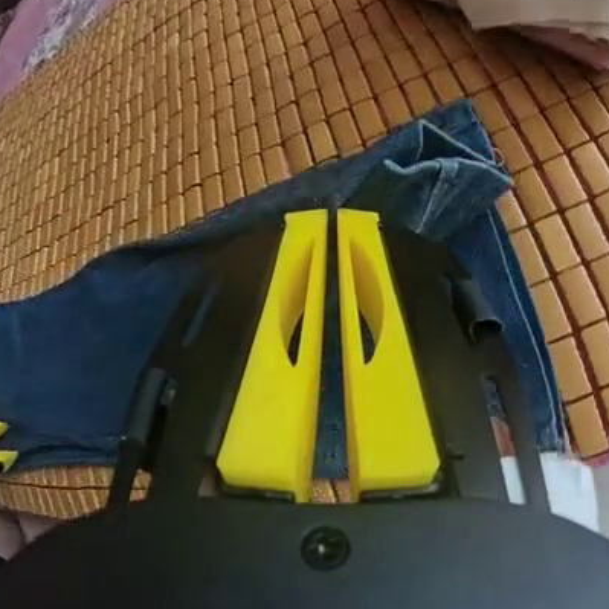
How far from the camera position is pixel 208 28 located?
0.401 metres

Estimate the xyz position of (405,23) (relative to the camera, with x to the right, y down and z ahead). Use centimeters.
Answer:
(8.0, -22.0, 28.4)

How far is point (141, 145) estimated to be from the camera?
1.359 ft

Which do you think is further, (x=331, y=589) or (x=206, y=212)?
(x=206, y=212)

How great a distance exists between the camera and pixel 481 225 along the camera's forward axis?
0.753 feet

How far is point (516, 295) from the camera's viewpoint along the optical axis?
222 millimetres

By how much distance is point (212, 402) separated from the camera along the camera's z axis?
73 millimetres

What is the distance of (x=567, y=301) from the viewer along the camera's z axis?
8.36 inches

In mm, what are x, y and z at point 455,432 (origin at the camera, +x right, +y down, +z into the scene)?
(24, 22, 67)

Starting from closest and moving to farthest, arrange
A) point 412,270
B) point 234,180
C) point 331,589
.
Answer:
1. point 331,589
2. point 412,270
3. point 234,180

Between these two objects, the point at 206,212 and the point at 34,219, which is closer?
the point at 206,212

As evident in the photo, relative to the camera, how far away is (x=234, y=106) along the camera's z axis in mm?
358

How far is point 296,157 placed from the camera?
0.309 meters

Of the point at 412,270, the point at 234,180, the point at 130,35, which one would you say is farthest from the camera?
the point at 130,35

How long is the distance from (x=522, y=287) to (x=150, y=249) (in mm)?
286

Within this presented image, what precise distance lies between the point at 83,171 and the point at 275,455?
0.501m

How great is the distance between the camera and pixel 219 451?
0.224 feet

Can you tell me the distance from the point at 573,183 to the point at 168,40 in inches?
18.01

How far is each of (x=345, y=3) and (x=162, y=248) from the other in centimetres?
26.9

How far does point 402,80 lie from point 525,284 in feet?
0.566

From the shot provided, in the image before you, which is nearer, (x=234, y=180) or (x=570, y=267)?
(x=570, y=267)

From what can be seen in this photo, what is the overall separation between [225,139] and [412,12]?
0.193 m

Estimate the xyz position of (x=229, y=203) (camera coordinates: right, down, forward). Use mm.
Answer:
(-60, -78, 330)
